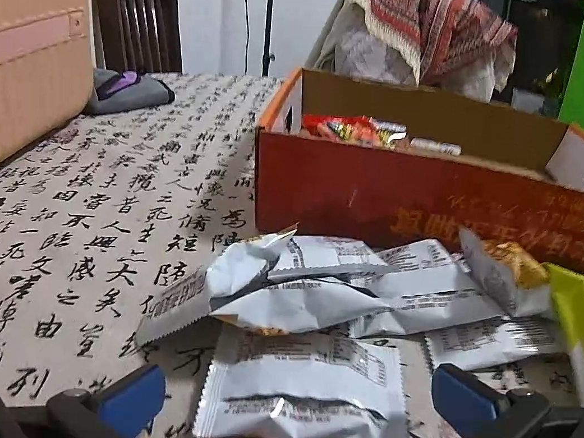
**Question:** Planning a pinch grasp on the silver packet at pixel column 304, row 304: how wide is it? Report lengths in m. Answer in a sentence.
**Answer:** I'd put it at 0.021 m.

**Question:** In this picture, how far from the camera is the white snack packet at pixel column 310, row 387? Report lengths in m. Answer in a sentence.
**Answer:** I'd estimate 0.154 m.

**Question:** How long is the silver packet at pixel column 304, row 304? Report lengths in m. Answer in a sentence.
**Answer:** That's around 0.062 m.

**Question:** Please determine how far apart the red cardboard box at pixel column 516, row 183 and the white snack packet at pixel column 310, row 387 are. Report lengths in m. Tell me briefly.
**Answer:** Looks like 0.174 m.

**Question:** Can you tell me whether the red cardboard box or the silver packet at pixel column 304, row 304 is closer to the camera? Answer in a sentence.
**Answer:** The silver packet sits closer.

